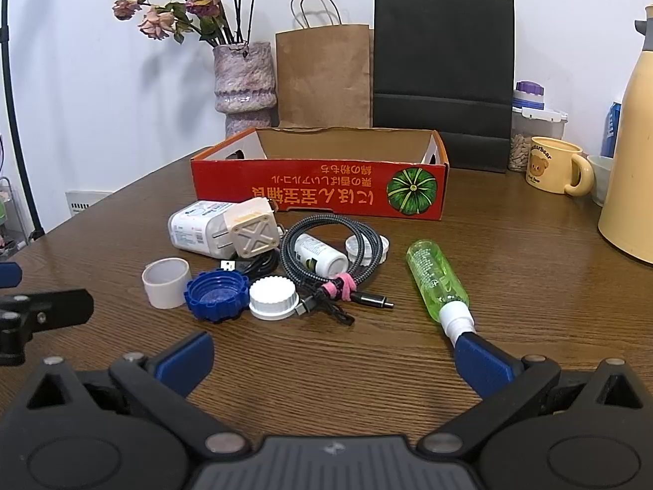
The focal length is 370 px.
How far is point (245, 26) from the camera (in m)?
0.733
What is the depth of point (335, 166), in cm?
42.7
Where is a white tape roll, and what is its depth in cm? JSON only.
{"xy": [166, 283], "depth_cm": 28.6}
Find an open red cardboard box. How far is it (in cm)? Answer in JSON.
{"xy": [319, 190], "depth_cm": 44.7}
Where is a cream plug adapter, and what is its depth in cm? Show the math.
Location: (250, 232)
Endpoints: (243, 202), (260, 254)
Apparent span = √((260 − 243)² + (254 − 202)²) = 55 px
Physical span ≈ 5.0 cm
Distance from the camera = focal length × physical span ÷ apparent span = 370 × 5.0 ÷ 55 = 33.6 cm
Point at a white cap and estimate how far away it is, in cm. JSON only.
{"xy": [273, 297], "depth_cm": 28.4}
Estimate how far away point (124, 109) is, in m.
0.928
